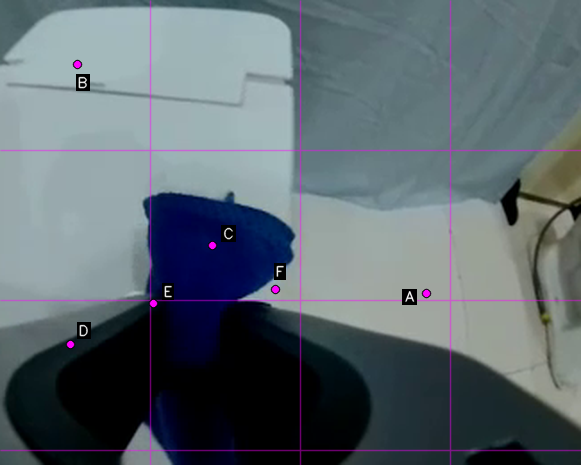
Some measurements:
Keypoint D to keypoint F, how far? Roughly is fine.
14 centimeters
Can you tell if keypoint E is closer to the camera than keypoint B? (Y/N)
Y
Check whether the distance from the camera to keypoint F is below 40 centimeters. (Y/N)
Y
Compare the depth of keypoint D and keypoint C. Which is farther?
keypoint C
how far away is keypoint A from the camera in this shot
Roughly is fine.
81 centimeters
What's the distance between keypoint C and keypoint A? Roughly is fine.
83 centimeters
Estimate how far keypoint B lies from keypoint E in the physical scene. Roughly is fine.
31 centimeters
